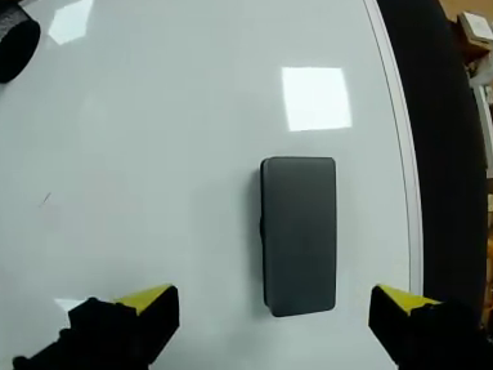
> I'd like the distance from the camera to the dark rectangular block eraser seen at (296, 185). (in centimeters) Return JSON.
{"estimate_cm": 17.7}
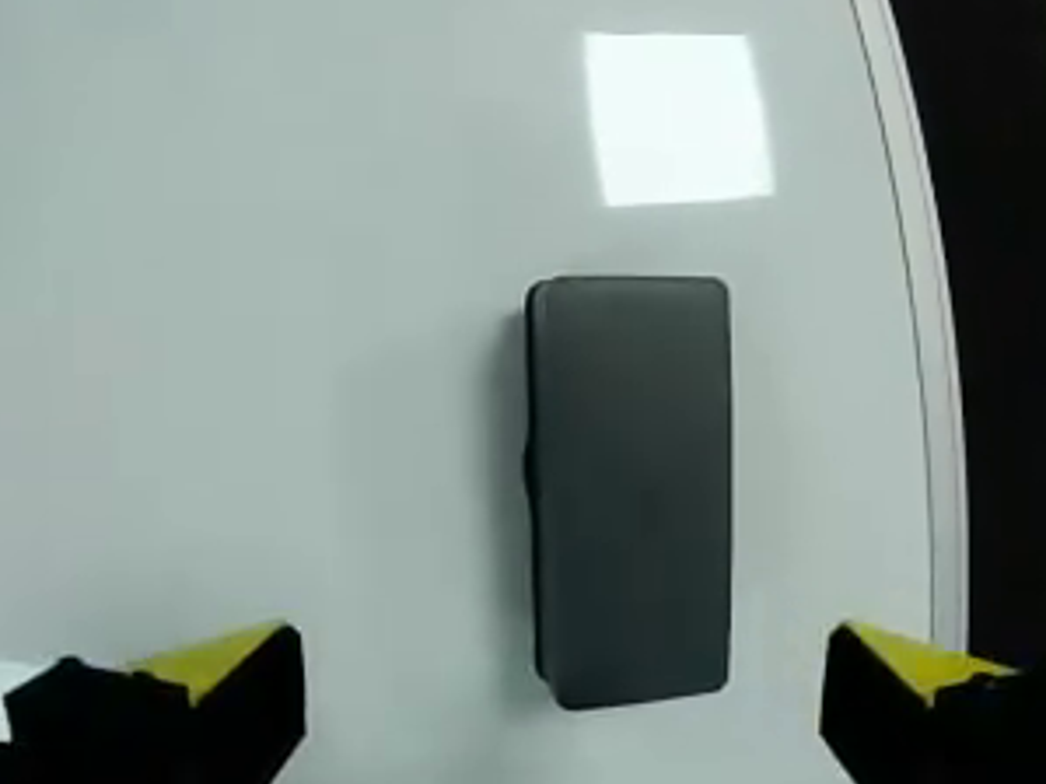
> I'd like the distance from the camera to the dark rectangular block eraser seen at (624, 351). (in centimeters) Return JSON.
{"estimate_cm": 17.7}
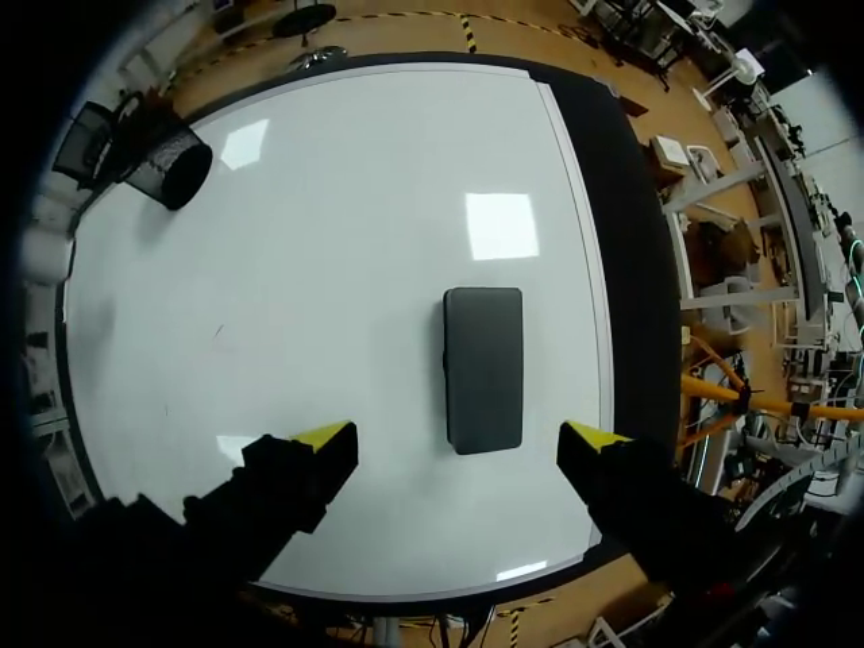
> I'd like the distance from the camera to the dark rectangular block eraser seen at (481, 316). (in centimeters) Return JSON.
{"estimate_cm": 17.7}
